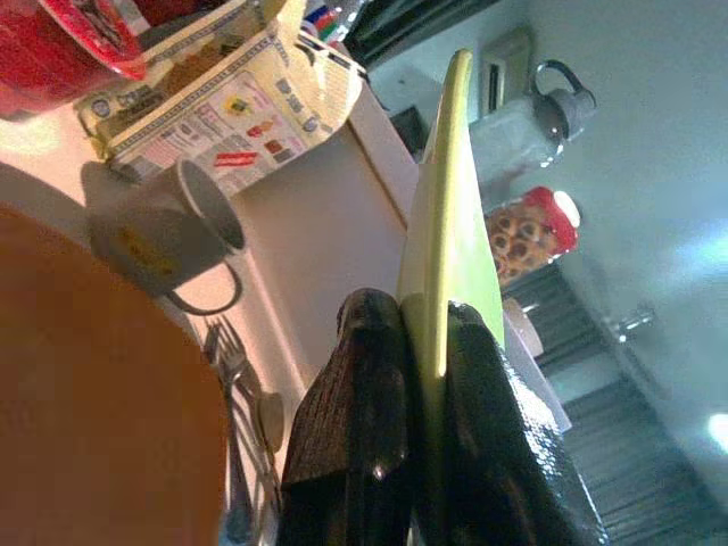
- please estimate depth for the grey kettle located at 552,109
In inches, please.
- Around 23.3in.
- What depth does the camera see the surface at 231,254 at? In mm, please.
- Somewhere near 337mm.
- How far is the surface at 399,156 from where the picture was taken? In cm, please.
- I'd say 47.4cm.
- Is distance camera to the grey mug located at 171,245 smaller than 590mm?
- yep
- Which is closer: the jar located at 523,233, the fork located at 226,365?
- The fork is closer to the camera.
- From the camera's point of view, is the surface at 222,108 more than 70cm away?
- nope
